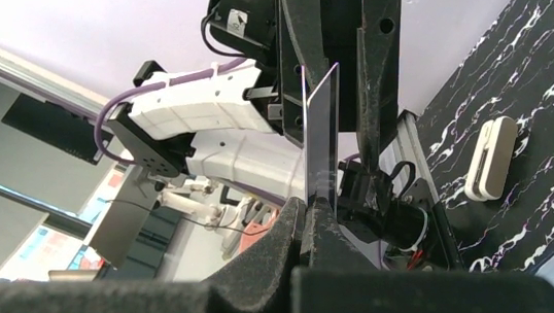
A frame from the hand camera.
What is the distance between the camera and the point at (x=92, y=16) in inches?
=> 31.9 inches
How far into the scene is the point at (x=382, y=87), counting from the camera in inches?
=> 8.4 inches
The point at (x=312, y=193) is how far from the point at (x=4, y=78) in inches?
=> 35.6 inches
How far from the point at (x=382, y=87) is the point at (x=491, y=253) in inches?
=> 13.4 inches
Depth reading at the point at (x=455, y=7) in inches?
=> 28.7 inches
